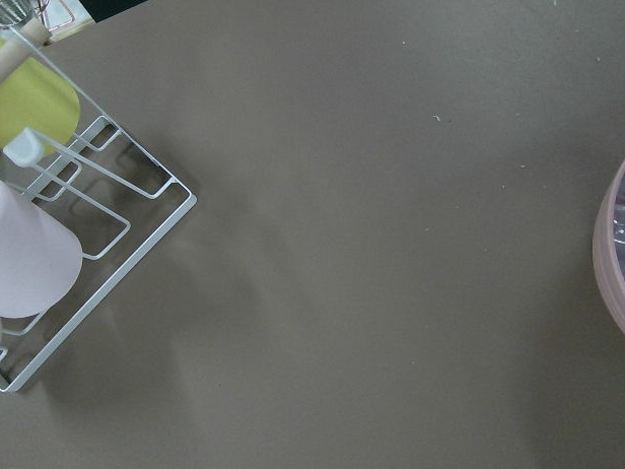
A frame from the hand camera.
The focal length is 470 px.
camera depth of the spot at pixel (351, 19): 18.4 inches
camera depth of the spot at pixel (364, 389): 14.4 inches
camera depth of the spot at pixel (392, 366): 14.5 inches
camera depth of the spot at pixel (92, 327): 16.0 inches
camera depth of the spot at pixel (244, 177): 17.0 inches
